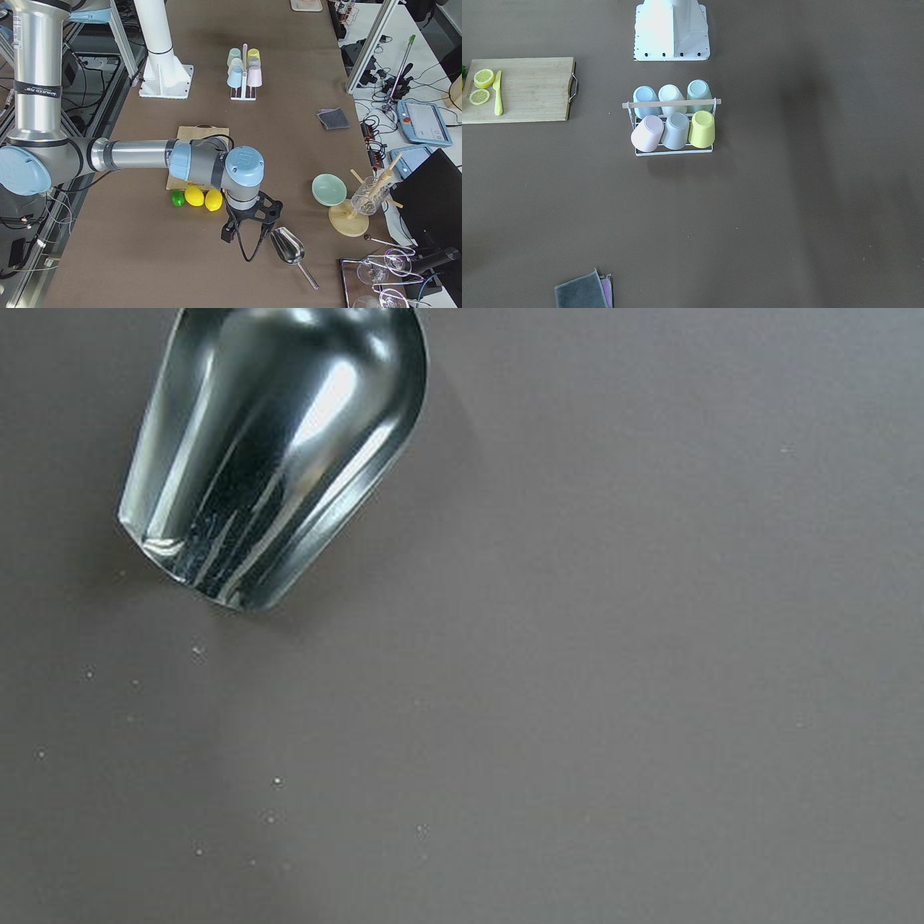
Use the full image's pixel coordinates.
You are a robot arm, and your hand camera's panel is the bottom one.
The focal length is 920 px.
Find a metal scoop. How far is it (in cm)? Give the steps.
Location: (278, 418)
Edges: (178, 316), (423, 402)
Span in pixels = √((423 − 178)² + (402 − 316)²) = 260 px
Actual span ≈ 9.5 cm
Distance = focal length × actual span / span in pixels = 920 × 9.5 / 260 = 33.6 cm
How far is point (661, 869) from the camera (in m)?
0.386
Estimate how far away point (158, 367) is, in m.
0.377
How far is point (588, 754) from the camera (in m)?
0.385
